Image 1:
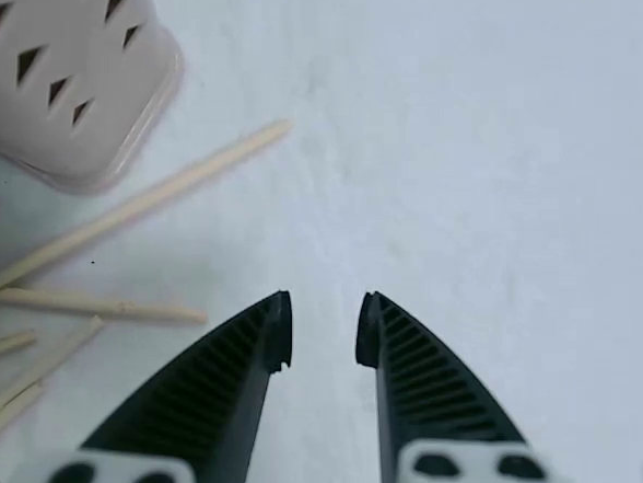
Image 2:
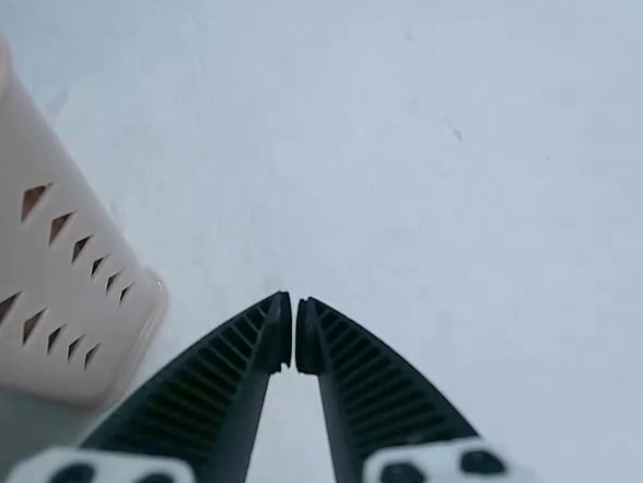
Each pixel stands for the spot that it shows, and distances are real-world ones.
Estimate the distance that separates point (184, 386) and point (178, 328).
154 millimeters.

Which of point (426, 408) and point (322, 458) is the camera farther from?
Point (322, 458).

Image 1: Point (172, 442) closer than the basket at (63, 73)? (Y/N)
Y.

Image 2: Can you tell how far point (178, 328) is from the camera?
245 millimeters.

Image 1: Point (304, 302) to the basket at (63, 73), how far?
112 millimeters.

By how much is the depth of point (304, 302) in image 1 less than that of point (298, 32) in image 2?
139 millimeters.

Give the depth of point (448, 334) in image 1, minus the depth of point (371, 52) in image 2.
-129 millimeters.

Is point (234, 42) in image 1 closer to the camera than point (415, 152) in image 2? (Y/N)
Y.

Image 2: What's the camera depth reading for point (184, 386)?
98 millimeters.

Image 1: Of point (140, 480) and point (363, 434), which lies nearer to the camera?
Point (140, 480).

